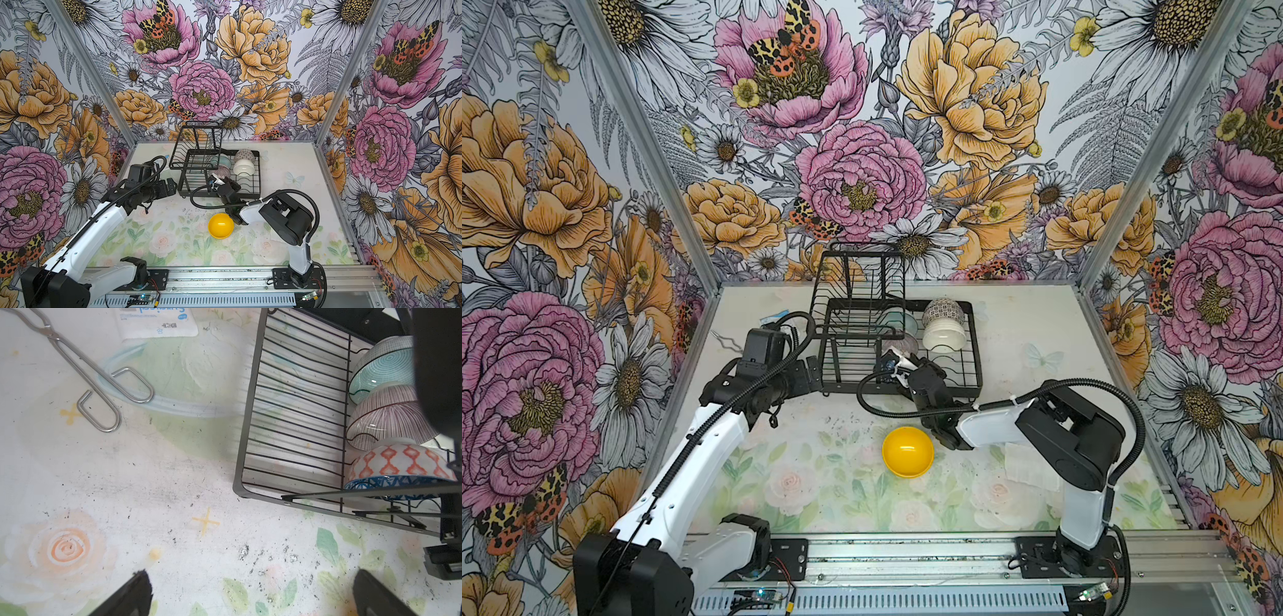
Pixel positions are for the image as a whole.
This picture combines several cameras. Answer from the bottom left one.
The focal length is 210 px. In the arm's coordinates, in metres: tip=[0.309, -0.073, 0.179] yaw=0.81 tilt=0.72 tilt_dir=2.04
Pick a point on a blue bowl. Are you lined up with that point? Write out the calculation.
Blue bowl: at (396, 467)
Going straight down, the gripper lands at: (213, 541)
Offset right in the image ≈ 0.177 m
Offset up in the image ≈ 0.073 m
Image right, in the arm's axes = (cos(yaw), sin(yaw)) = (cos(0.81), sin(0.81)) = (0.689, 0.724)
Image up, in the arm's axes = (-sin(yaw), cos(yaw)) = (-0.724, 0.689)
Move = offset right × image right + offset up × image up = 0.177 × (0.689, 0.724) + 0.073 × (-0.724, 0.689) = (0.069, 0.178) m
Target = tip + move = (0.309, -0.073) + (0.069, 0.178) = (0.378, 0.105) m
Distance to move = √(0.069² + 0.178²) = 0.191 m
Lined up (within 0.02 m)? 0.191 ≥ 0.02, so no
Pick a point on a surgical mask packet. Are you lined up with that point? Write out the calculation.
Surgical mask packet: at (154, 313)
Going straight down, the gripper lands at: (213, 541)
Offset right in the image ≈ -0.085 m
Offset up in the image ≈ 0.268 m
Image right, in the arm's axes = (cos(yaw), sin(yaw)) = (cos(0.81), sin(0.81)) = (0.689, 0.724)
Image up, in the arm's axes = (-sin(yaw), cos(yaw)) = (-0.724, 0.689)
Move = offset right × image right + offset up × image up = -0.085 × (0.689, 0.724) + 0.268 × (-0.724, 0.689) = (-0.253, 0.123) m
Target = tip + move = (0.309, -0.073) + (-0.253, 0.123) = (0.056, 0.050) m
Distance to move = √((-0.253)² + 0.123²) = 0.281 m
Lined up (within 0.02 m)? 0.281 ≥ 0.02, so no
